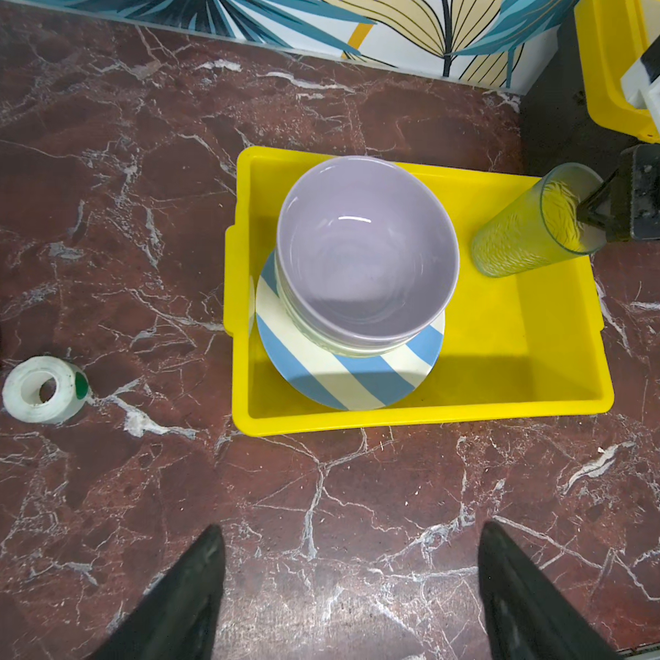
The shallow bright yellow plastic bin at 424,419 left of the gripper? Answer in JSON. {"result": false}
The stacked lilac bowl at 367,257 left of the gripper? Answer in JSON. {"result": false}
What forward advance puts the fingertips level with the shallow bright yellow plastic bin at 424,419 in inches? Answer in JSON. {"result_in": 7.4}
